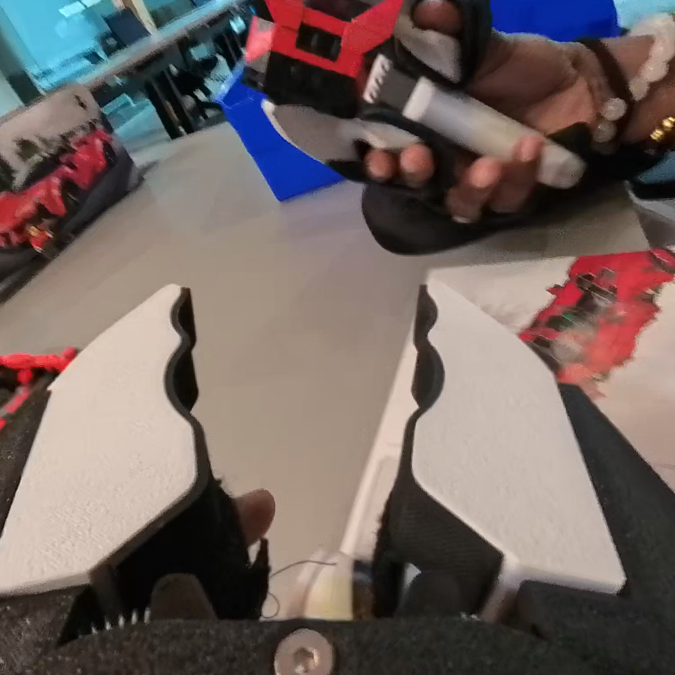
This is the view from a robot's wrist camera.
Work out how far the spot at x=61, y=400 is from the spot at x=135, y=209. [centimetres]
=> It comes to 57.9 cm.
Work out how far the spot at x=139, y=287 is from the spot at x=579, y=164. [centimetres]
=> It comes to 33.6 cm.
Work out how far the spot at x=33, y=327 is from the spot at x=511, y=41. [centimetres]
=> It comes to 42.3 cm.
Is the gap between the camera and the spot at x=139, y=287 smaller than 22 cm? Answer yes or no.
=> No
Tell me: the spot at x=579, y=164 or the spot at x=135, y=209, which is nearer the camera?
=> I'd say the spot at x=579, y=164.
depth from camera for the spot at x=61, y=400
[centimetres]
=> Roughly 8.6 cm from the viewpoint.
